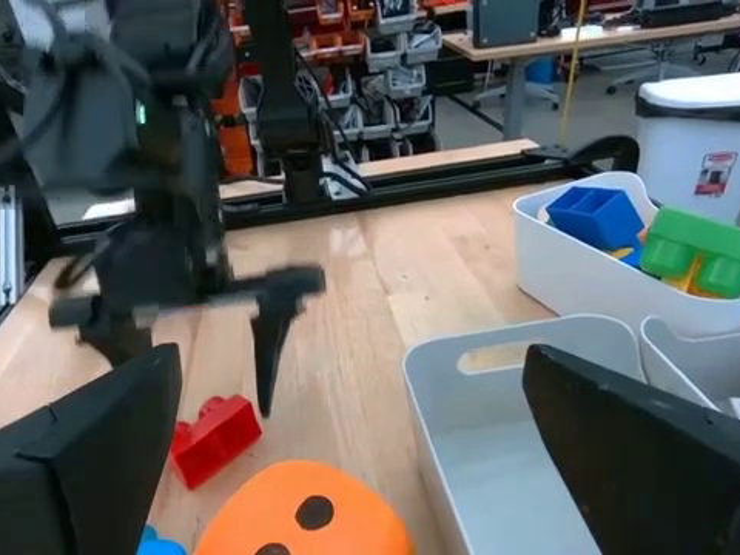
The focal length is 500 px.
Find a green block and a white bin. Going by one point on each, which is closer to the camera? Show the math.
Green block: pixel (736, 252), depth: about 31.0 cm
White bin: pixel (709, 116), depth: about 168.2 cm
Compare the depths: 31.0 < 168.2
Closer to the camera: green block
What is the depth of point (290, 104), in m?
0.577
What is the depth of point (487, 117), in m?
3.467
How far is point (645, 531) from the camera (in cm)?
7.4
